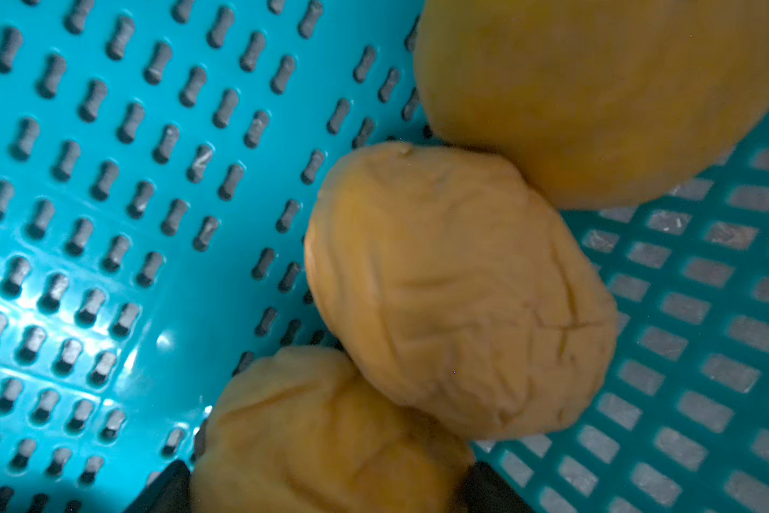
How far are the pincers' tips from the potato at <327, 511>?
0.018 m.
